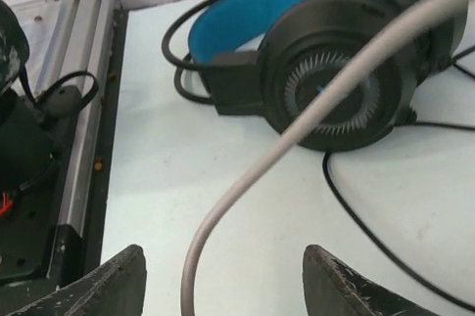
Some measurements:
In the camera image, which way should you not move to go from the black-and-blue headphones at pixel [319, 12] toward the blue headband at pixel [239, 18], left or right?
Right
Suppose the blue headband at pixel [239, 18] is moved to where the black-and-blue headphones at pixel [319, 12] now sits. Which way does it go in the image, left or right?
Right
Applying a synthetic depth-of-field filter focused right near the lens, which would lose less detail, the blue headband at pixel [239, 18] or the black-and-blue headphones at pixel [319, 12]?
The black-and-blue headphones
